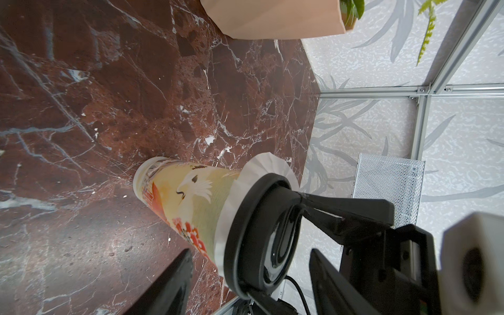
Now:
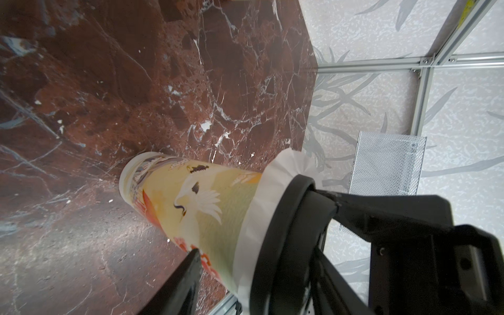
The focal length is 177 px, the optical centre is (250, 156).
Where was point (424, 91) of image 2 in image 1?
[422, 117]
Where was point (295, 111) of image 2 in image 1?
[297, 132]
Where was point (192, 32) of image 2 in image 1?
[202, 64]
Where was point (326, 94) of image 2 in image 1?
[328, 117]
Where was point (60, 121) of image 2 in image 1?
[96, 129]
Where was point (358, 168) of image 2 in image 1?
[360, 189]
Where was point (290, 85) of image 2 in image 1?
[291, 108]
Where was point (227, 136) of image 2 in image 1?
[228, 150]
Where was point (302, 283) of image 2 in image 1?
moved
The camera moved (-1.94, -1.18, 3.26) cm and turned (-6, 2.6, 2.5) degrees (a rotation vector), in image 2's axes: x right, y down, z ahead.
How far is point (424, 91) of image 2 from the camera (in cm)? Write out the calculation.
Same point in image 1: (422, 117)
Lens distortion: small
With the camera's turn undone = (422, 117) rotated by (6, -2.6, -2.5) degrees = (410, 92)
Shift in x = 410 - 424 = -14 px
Pixels from centre = 410 - 250 = 160 px
Depth = (focal length × move right - pixels from centre × move ahead) / shift = (177 × (-1.94) - 160 × 3.26) / (-14) = (-343.38 - 521.6) / (-14) = -864.98 / (-14) = 61.8 cm
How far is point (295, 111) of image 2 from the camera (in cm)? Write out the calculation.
Same point in image 1: (297, 132)
Lens distortion: small
With the camera's turn undone = (297, 132) rotated by (6, -2.6, -2.5) degrees = (288, 111)
Shift in x = 288 - 295 = -7 px, too small to triangulate
Depth by eye ≈ 60.1 cm
